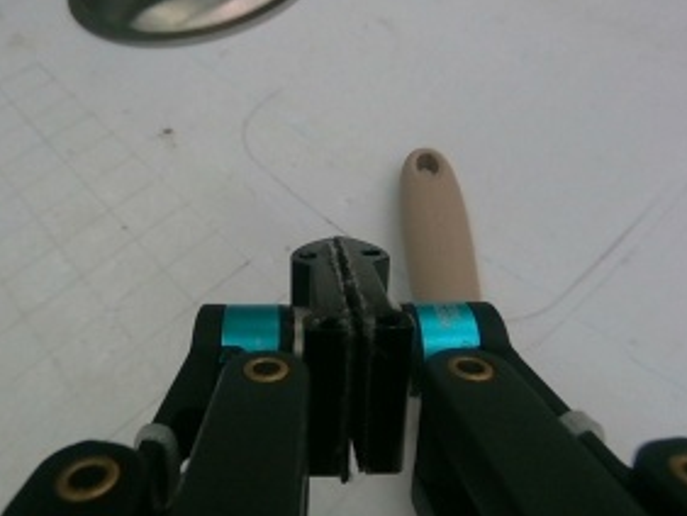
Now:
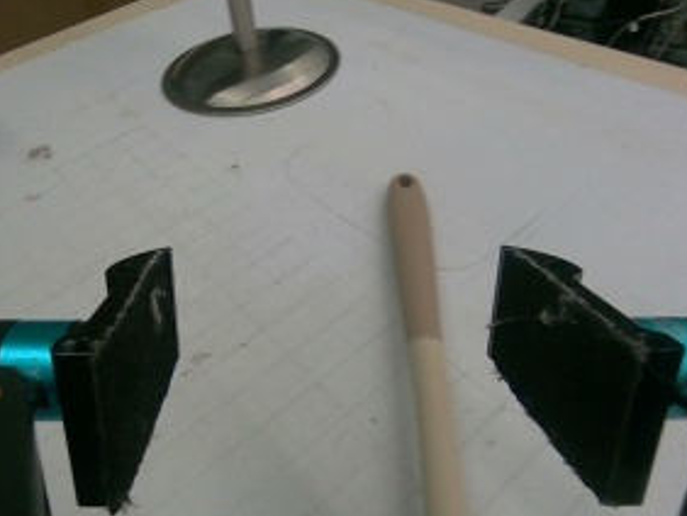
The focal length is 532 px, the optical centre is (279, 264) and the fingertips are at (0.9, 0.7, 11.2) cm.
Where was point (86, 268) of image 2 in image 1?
out of view
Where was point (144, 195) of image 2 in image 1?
[34, 181]
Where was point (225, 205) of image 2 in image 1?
[152, 199]
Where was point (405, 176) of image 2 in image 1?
[427, 154]
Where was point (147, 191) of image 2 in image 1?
[38, 172]
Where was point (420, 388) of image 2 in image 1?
out of view
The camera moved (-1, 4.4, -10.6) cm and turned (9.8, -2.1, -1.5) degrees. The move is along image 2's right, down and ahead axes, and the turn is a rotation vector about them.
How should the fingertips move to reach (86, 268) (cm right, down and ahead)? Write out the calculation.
In image 1: out of view, so can't triangulate
Depth: about 29.7 cm
Right of the camera = (x - centre x) * depth / focal length = (86 - 279) * 29.7 / 532 = -10.8 cm
Down from the camera = (y - centre y) * depth / focal length = (268 - 264) * 29.7 / 532 = 0.2 cm
From the fingertips = (right, down, depth) - fingertips = (-10.8, 0.2, 29.7) - (0.9, 0.7, 11.2) = (-11.7, -0.5, 18.5) cm
Between the fingers? no
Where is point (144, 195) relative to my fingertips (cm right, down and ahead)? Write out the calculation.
In image 1: (34, 181)
Lens distortion: small
Without the rotation = (34, 181) rotated by (-9.8, 2.1, 1.5) degrees = (61, 267)
Shift in x = 61 - 144 = -83 px
Pixels from centre = 61 - 279 = -218 px
Depth = (focal length * move right - pixels from centre * move ahead) / shift = (532 * (-1) - (-218) * (-10.6)) / (-83) = (-532 - 2310.8) / (-83) = -2842.8 / (-83) = 34.3 cm
Right of the camera = (x - centre x) * depth / focal length = (144 - 279) * 34.3 / 532 = -8.7 cm
Down from the camera = (y - centre y) * depth / focal length = (195 - 264) * 34.3 / 532 = -4.4 cm
From the fingertips = (right, down, depth) - fingertips = (-8.7, -4.4, 34.3) - (0.9, 0.7, 11.2) = (-9.6, -5.1, 23.1) cm
Between the fingers? no
